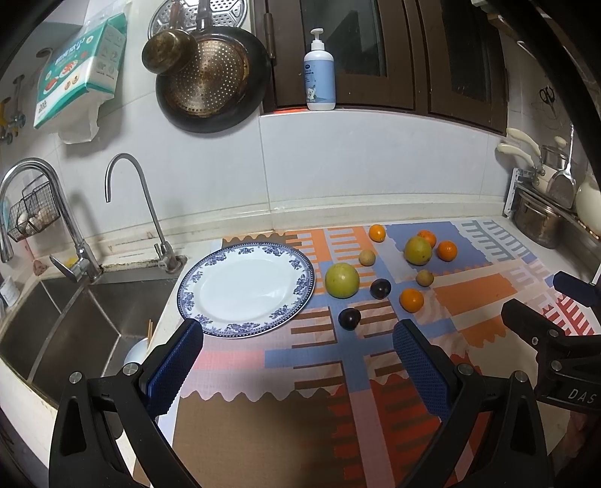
What distance is there between the tabletop near (471, 239) and point (179, 281)?
(A) 62.1 centimetres (B) 41.8 centimetres
-> (A)
I'm wondering how far the colorful mat near (338, 375) is from the dark plum near (349, 318).
(A) 7.2 centimetres (B) 12.8 centimetres (C) 22.9 centimetres
-> (A)
From where the camera sits, does the orange near (411, 300) lie nearer than the colorful mat near (338, 375)?
(A) No (B) Yes
-> (A)
